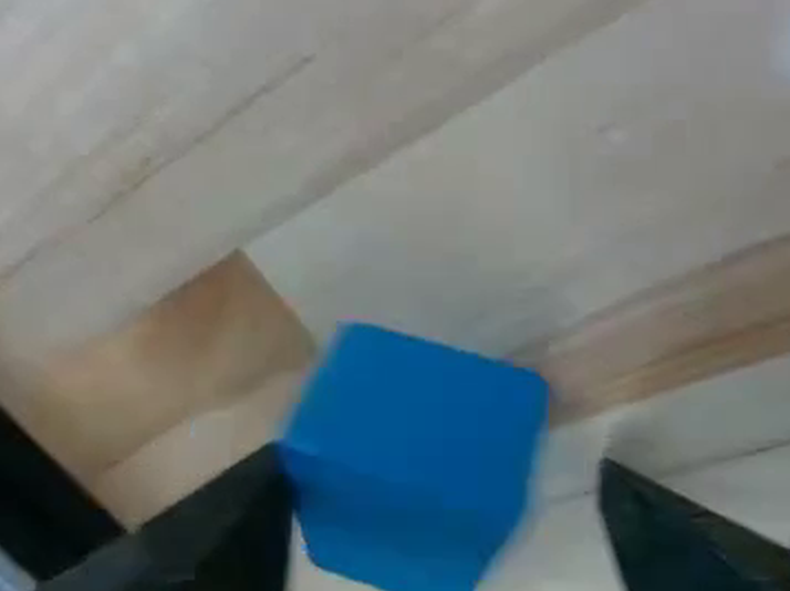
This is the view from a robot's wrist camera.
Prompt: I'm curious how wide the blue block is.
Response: 0.031 m.

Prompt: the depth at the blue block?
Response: 0.091 m.

